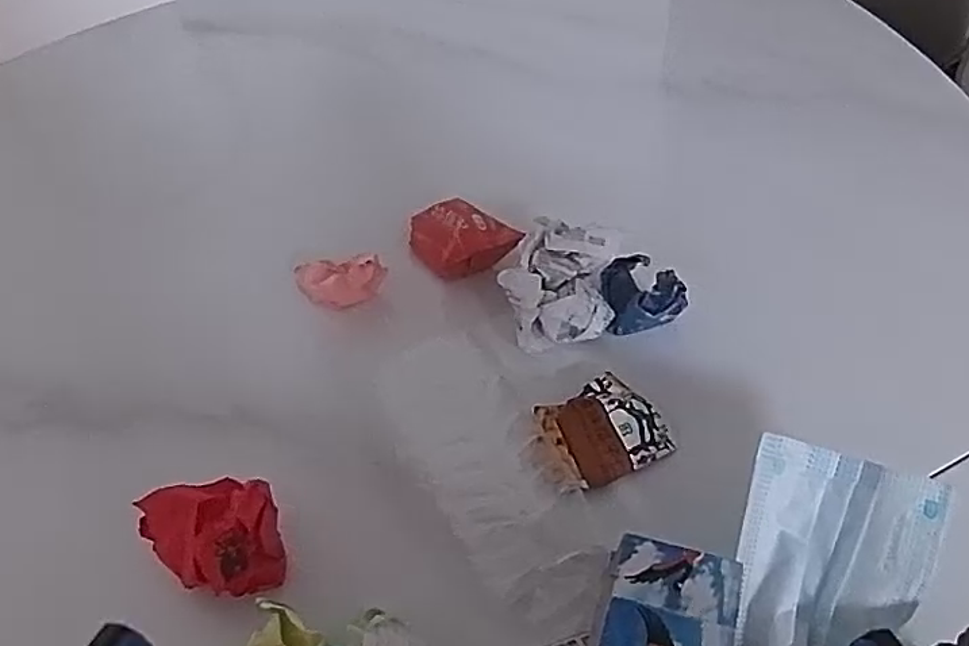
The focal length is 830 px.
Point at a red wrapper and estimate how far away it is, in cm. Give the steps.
Location: (212, 534)
Opposite edges: (204, 484), (220, 594)
Size in pixels = sqrt((220 - 204)**2 + (594 - 484)**2) = 111 px
Actual size ~ 4.6 cm
Distance = focal length * actual size / size in pixels = 830 * 4.6 / 111 = 34.4 cm
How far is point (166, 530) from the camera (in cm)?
32.9
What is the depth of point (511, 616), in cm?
34.7
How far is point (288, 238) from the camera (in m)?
0.481
